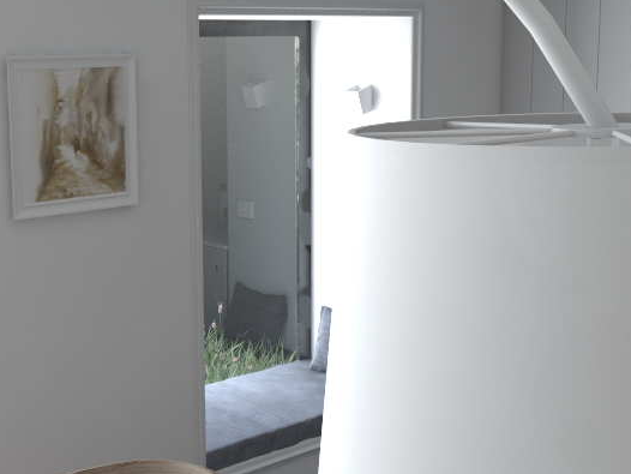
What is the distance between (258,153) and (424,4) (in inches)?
36.1

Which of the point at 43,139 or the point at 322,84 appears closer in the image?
the point at 43,139

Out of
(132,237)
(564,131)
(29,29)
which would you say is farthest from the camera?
(132,237)

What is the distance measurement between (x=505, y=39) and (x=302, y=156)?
99cm

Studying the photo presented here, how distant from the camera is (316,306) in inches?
187

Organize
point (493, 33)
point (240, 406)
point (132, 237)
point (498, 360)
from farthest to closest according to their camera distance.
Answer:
point (493, 33) → point (240, 406) → point (132, 237) → point (498, 360)

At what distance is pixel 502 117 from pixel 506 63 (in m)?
3.62

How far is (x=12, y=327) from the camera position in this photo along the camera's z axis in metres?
3.10

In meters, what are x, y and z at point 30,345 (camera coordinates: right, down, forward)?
(-0.85, 0.32, 3.16)

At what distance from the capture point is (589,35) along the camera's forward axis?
4.21 metres

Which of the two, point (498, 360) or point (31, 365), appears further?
point (31, 365)

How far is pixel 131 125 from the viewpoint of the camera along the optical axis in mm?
3268

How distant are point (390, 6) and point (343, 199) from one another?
3307mm

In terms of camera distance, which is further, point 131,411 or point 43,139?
point 131,411

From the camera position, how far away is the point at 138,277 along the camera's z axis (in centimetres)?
339

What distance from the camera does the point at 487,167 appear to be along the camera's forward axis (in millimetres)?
669

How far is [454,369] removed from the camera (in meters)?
0.69

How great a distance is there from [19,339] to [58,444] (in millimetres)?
378

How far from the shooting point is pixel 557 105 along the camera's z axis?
4.37 m

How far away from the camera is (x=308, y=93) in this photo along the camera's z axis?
4.59 m

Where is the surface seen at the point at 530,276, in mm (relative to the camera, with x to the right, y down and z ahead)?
(132, 24, 658)

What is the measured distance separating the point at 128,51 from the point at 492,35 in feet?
5.95

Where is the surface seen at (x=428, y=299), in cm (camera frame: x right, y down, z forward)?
(7, 4, 70)
